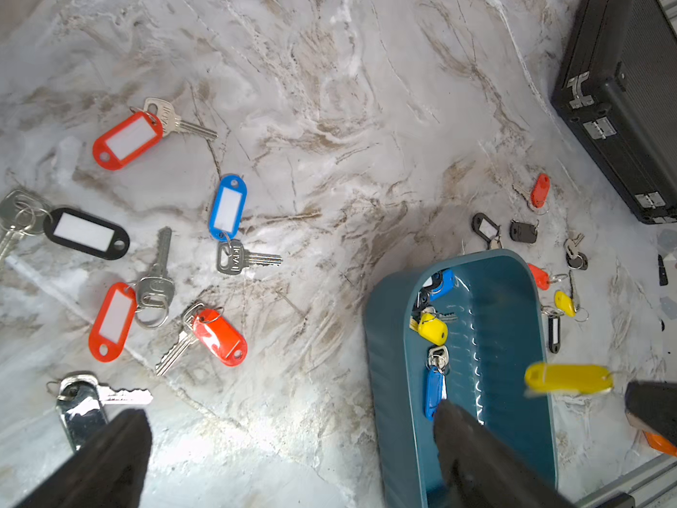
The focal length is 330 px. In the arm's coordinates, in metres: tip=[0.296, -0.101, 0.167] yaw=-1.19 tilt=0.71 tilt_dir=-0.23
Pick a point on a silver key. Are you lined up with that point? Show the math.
Silver key: at (232, 250)
Where the gripper would land if it went straight down: (200, 334)
Error right in the picture ≈ 0.023 m
Error up in the picture ≈ 0.057 m
Picture right, in the arm's axes = (cos(yaw), sin(yaw)) = (cos(-1.19), sin(-1.19)) = (0.372, -0.928)
Picture up, in the arm's axes = (-sin(yaw), cos(yaw)) = (0.928, 0.372)
Move = error right · picture right + error up · picture up = 0.023 · (0.372, -0.928) + 0.057 · (0.928, 0.372) = (0.061, 0.000) m
Target = tip + move = (0.296, -0.101) + (0.061, 0.000) = (0.357, -0.101) m
Distance to move = √(0.061² + 0.000²) = 0.061 m
Lined up (within 0.02 m)? 0.061 ≥ 0.02, so no
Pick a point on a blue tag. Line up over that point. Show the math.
Blue tag: at (232, 190)
Where the gripper would land if it went straight down: (200, 334)
Error right in the picture ≈ 0.021 m
Error up in the picture ≈ 0.099 m
Picture right, in the arm's axes = (cos(yaw), sin(yaw)) = (cos(-1.19), sin(-1.19)) = (0.372, -0.928)
Picture up, in the arm's axes = (-sin(yaw), cos(yaw)) = (0.928, 0.372)
Move = error right · picture right + error up · picture up = 0.021 · (0.372, -0.928) + 0.099 · (0.928, 0.372) = (0.100, 0.017) m
Target = tip + move = (0.296, -0.101) + (0.100, 0.017) = (0.396, -0.084) m
Distance to move = √(0.100² + 0.017²) = 0.101 m
Already lined up (within 0.02 m)? 0.101 ≥ 0.02, so no
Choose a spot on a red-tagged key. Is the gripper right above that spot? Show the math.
Red-tagged key: at (135, 135)
Where the gripper would land if it went straight down: (200, 334)
Error right in the picture ≈ -0.046 m
Error up in the picture ≈ 0.128 m
Picture right, in the arm's axes = (cos(yaw), sin(yaw)) = (cos(-1.19), sin(-1.19)) = (0.372, -0.928)
Picture up, in the arm's axes = (-sin(yaw), cos(yaw)) = (0.928, 0.372)
Move = error right · picture right + error up · picture up = -0.046 · (0.372, -0.928) + 0.128 · (0.928, 0.372) = (0.102, 0.090) m
Target = tip + move = (0.296, -0.101) + (0.102, 0.090) = (0.398, -0.011) m
Distance to move = √(0.102² + 0.090²) = 0.136 m
Lined up (within 0.02 m)? 0.136 ≥ 0.02, so no
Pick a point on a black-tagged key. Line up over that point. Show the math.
Black-tagged key: at (77, 230)
Where the gripper would land if it went straight down: (200, 334)
Error right in the picture ≈ -0.076 m
Error up in the picture ≈ 0.066 m
Picture right, in the arm's axes = (cos(yaw), sin(yaw)) = (cos(-1.19), sin(-1.19)) = (0.372, -0.928)
Picture up, in the arm's axes = (-sin(yaw), cos(yaw)) = (0.928, 0.372)
Move = error right · picture right + error up · picture up = -0.076 · (0.372, -0.928) + 0.066 · (0.928, 0.372) = (0.033, 0.095) m
Target = tip + move = (0.296, -0.101) + (0.033, 0.095) = (0.329, -0.006) m
Distance to move = √(0.033² + 0.095²) = 0.101 m
Already lined up (within 0.02 m)? 0.101 ≥ 0.02, so no
